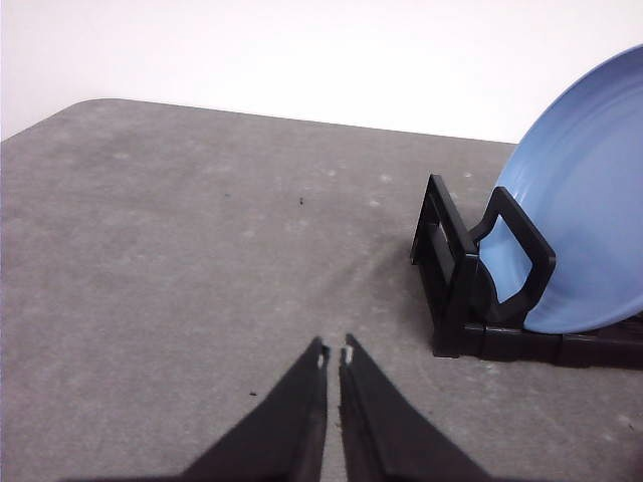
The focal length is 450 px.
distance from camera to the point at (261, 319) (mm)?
approx. 314 millimeters
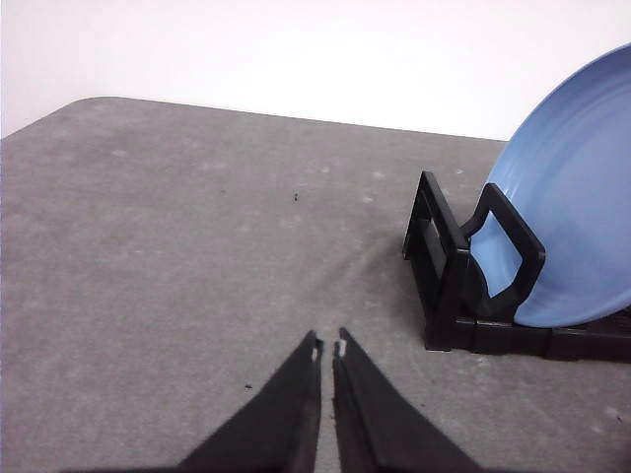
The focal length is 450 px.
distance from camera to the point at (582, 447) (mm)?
approx. 247 millimeters
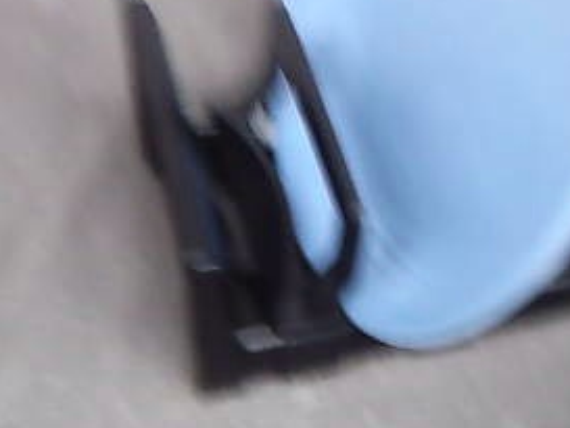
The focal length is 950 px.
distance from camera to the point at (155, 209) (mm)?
approx. 399 millimeters
